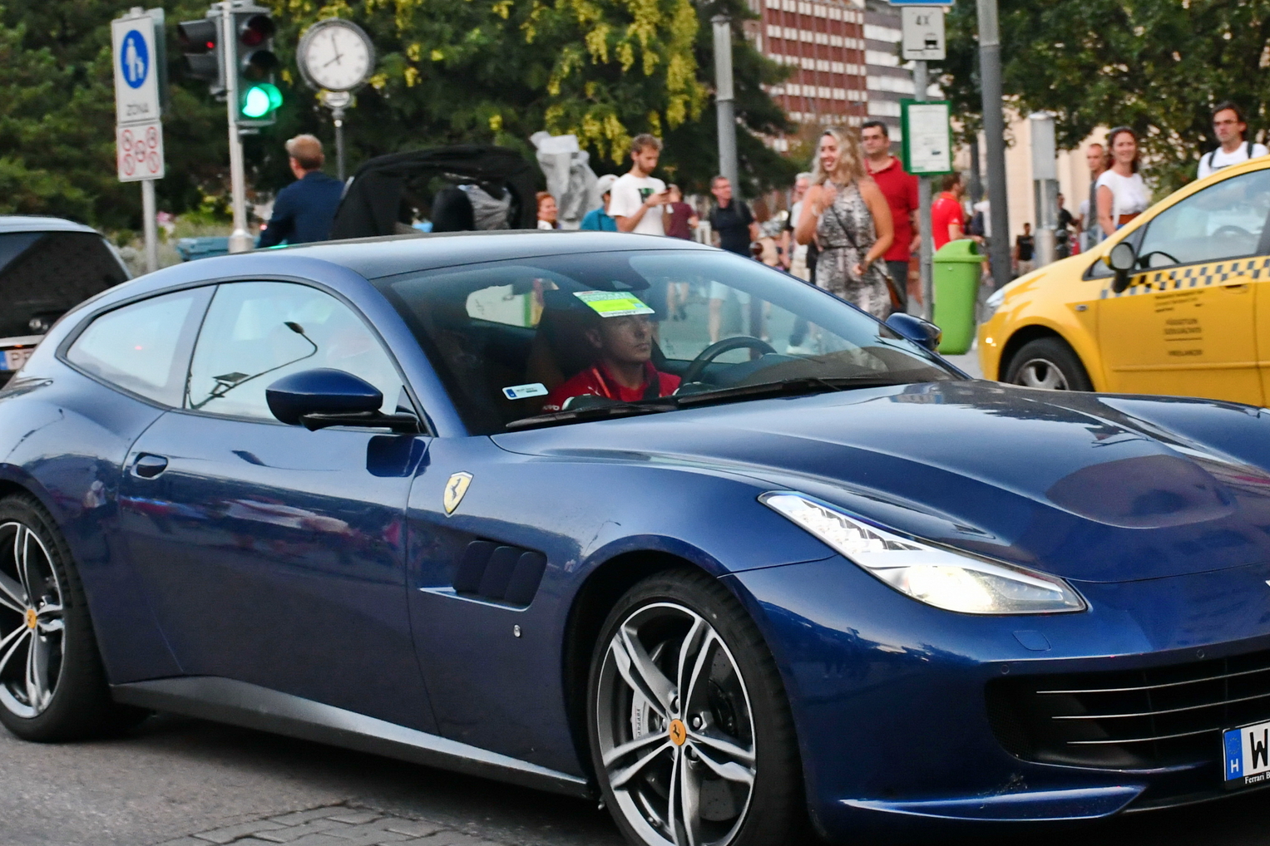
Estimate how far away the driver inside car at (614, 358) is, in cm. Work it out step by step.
Opposite edges: (553, 388), (678, 388)
True size ≈ 30.1 cm
Apparent size = 678 - 553 = 125 px
Focal length ≈ 2460 px
Depth = focal length × true size / apparent size = 2460 × 30.1 / 125 = 592.4 cm
